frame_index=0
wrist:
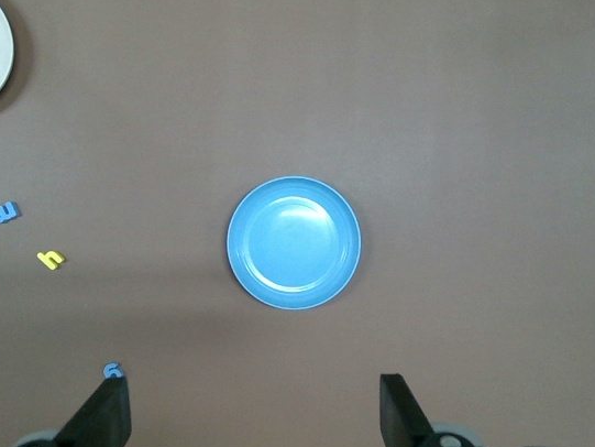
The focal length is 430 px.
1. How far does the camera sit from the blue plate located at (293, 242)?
0.646 m
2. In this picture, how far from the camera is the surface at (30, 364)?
0.638 m
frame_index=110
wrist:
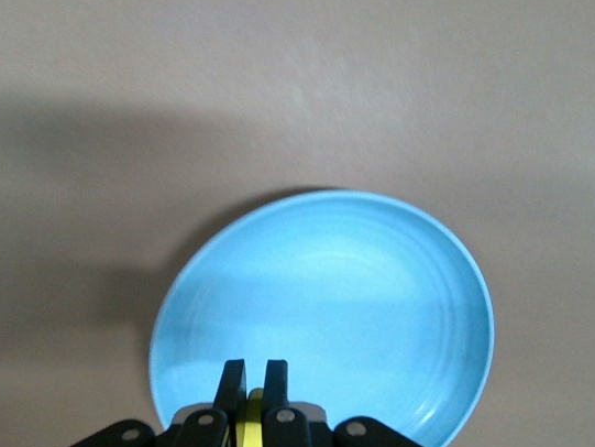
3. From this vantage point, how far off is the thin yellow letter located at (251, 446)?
0.141 m
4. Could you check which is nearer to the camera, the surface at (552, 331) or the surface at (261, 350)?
The surface at (261, 350)
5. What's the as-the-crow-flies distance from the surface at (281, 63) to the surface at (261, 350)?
0.160 m
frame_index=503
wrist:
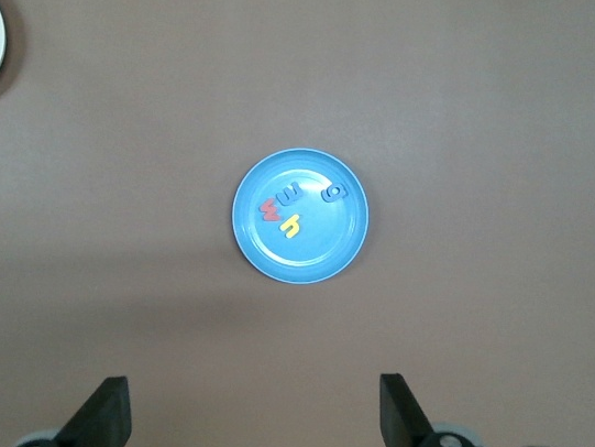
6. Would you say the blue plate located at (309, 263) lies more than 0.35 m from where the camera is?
Yep
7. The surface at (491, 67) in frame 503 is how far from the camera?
0.630 m
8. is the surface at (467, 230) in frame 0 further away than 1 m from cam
Nope
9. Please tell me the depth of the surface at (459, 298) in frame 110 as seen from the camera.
0.258 m
